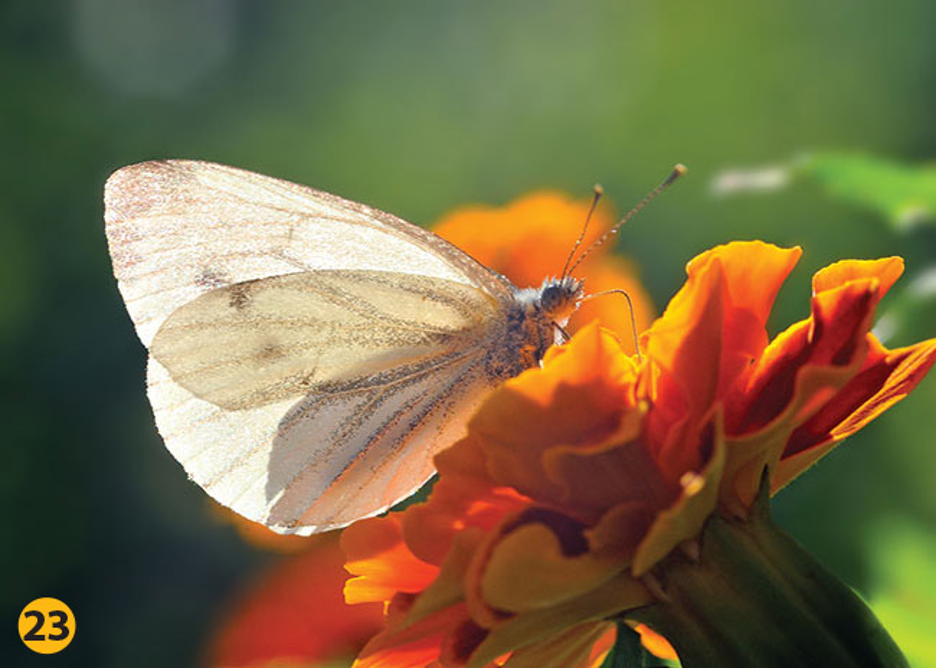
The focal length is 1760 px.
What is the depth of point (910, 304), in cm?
10.2
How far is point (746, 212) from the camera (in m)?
0.176
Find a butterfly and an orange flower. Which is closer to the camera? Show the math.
Butterfly: pixel (308, 337), depth ≈ 12.2 cm
Orange flower: pixel (546, 252), depth ≈ 15.4 cm
Comparison: 12.2 < 15.4
Closer to the camera: butterfly
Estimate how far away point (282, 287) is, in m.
0.122
